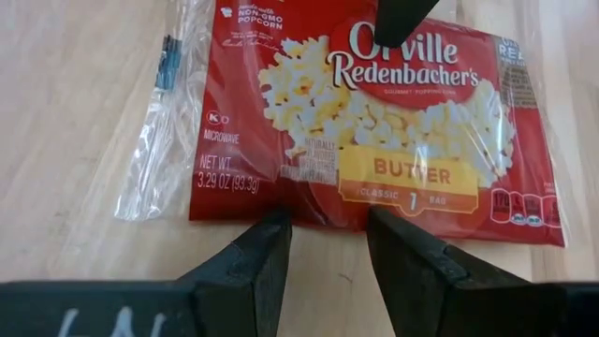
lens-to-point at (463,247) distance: 0.12 metres
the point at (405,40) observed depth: 0.12 metres
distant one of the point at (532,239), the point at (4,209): the point at (532,239)
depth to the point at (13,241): 0.08 metres
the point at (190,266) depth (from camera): 0.09 metres
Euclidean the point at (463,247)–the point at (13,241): 0.15 metres
